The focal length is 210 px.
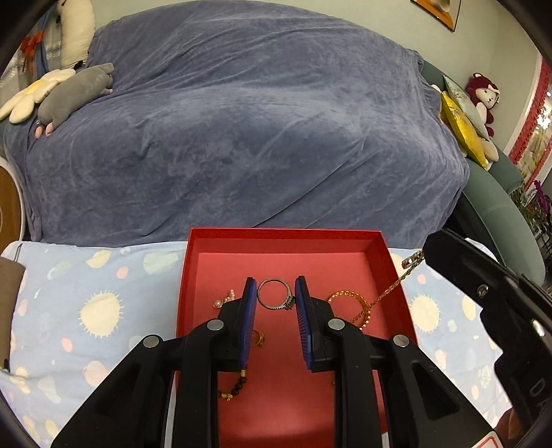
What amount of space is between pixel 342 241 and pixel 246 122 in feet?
1.502

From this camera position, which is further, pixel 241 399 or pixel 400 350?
pixel 241 399

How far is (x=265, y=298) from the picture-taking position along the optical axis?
0.778 ft

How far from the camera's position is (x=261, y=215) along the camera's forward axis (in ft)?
2.281

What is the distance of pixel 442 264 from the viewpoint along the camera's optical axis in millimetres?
70

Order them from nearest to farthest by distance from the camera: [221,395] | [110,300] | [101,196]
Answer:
[221,395], [110,300], [101,196]

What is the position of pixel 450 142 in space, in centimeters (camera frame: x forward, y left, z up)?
(77.4, -91.3, 47.1)

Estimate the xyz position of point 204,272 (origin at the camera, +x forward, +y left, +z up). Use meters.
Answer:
(0.243, 0.087, -0.049)

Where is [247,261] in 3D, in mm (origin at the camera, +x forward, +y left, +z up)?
(262, 37, -36)

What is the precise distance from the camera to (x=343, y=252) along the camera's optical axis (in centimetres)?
28.9

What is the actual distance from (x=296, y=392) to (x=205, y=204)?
599 millimetres

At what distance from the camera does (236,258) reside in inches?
10.28

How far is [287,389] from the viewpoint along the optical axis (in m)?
0.175

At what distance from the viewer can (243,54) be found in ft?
2.163

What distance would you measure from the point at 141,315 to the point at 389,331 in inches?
11.70

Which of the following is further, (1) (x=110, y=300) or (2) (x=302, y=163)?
(2) (x=302, y=163)

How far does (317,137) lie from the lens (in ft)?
1.931

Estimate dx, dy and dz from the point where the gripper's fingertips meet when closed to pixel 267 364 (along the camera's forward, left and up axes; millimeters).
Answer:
(60, 10, -103)

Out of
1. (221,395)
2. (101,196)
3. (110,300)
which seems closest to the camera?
(221,395)

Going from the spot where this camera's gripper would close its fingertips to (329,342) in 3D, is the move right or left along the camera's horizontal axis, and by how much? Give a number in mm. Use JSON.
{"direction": "right", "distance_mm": 20}

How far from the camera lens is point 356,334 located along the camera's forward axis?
0.070m

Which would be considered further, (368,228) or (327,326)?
(368,228)

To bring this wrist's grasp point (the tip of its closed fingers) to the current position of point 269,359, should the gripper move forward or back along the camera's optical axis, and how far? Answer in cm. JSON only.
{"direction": "forward", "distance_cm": 6.4}

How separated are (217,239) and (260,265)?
0.062 m

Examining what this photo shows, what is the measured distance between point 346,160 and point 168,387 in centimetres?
69.9

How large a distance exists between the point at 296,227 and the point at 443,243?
0.665 meters

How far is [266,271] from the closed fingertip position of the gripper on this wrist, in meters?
0.129
